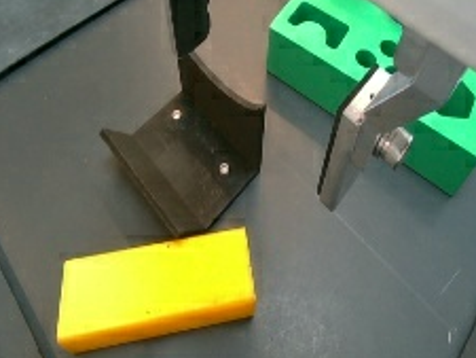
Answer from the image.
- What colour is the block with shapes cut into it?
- Green
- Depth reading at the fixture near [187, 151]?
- 13.6 in
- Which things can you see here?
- A yellow block, a green block with cutouts, a black bracket-like part with two screws, and a metal gripper finger on a dark grey surface.
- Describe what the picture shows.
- A gripper with metal and black parts is held above a dark grey surface, with a plain yellow block in front and a green block with cutouts behind.
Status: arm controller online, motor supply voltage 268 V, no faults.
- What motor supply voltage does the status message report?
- The motor supply voltage is reported as 268 V.
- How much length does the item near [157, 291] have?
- 5.9 in
